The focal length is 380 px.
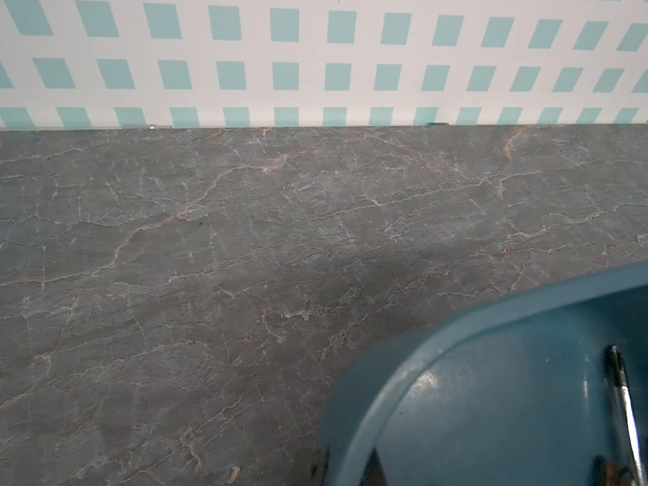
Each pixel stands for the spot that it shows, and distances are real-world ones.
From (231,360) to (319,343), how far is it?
2.41 inches

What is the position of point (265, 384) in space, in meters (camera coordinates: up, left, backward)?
(-0.088, 0.038, -0.246)

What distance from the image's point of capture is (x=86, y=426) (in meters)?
0.22

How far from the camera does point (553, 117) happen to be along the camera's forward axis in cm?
50.2

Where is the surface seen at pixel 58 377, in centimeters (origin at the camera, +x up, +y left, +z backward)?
(-8.1, 17.0, -24.1)

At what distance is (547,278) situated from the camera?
1.036 feet

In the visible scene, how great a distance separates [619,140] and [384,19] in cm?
32.1

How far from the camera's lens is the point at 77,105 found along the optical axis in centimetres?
42.4

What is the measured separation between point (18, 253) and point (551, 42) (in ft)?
1.84

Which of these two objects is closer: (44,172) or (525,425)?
(525,425)

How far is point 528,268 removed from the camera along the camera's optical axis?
32.3cm

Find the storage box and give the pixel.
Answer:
(489, 317)

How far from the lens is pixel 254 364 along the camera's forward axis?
0.26 metres

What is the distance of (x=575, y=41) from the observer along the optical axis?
1.425ft

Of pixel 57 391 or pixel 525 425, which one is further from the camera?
pixel 57 391

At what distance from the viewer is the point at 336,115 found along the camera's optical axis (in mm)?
465

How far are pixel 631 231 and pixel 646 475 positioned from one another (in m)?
0.28

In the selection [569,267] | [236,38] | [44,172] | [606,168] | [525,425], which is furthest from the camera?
[606,168]
